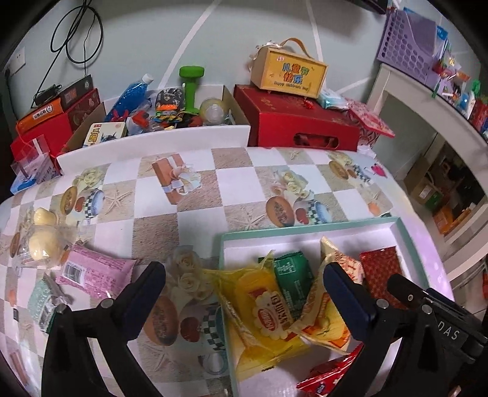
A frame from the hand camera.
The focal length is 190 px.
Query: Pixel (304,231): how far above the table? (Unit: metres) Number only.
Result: 0.021
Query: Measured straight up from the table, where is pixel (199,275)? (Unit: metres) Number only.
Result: 0.000
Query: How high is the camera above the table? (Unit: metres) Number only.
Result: 0.199
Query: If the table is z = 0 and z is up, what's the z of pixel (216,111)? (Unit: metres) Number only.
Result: 0.023
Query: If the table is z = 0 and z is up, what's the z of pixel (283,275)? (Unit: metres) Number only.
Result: 0.029
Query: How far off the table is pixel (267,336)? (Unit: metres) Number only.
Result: 0.052
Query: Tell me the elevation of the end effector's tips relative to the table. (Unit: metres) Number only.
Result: 0.074
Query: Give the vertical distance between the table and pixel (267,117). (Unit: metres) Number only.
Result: 0.023
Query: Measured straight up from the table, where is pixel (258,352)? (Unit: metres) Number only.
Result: 0.041
